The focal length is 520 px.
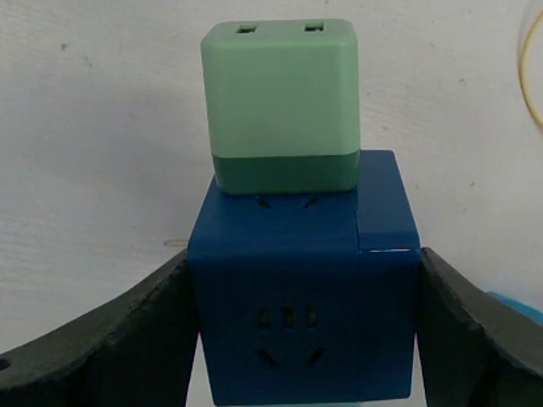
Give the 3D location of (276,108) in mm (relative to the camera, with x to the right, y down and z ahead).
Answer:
(2, -25, 134)

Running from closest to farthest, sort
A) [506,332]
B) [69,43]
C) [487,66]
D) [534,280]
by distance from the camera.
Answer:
[506,332] < [69,43] < [487,66] < [534,280]

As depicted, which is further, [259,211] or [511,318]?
[259,211]

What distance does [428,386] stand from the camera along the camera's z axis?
0.125 metres

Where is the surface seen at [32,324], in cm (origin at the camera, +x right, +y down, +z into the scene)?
(-11.8, 6.0, 27.8)

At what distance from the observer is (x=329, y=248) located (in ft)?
0.416

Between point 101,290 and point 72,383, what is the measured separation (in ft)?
0.701

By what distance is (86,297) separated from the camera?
0.283 metres

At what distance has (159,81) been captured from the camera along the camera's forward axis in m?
0.277

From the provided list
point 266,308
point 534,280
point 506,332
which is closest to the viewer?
point 506,332

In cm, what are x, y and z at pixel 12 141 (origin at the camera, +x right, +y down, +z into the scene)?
(-12.3, -3.0, 26.3)

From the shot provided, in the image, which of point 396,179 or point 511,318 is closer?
point 511,318

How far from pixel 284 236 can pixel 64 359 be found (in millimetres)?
59

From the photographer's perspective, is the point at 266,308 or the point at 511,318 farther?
the point at 266,308

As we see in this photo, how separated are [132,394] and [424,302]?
0.068 meters

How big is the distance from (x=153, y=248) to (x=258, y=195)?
15.4cm

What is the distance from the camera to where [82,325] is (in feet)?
0.328

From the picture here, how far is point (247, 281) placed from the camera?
13.1 centimetres

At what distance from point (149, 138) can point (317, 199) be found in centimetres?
15.8

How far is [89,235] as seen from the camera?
27.9 cm

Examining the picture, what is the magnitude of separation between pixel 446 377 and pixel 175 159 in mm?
209

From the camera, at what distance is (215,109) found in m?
0.136

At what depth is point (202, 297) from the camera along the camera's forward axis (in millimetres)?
134
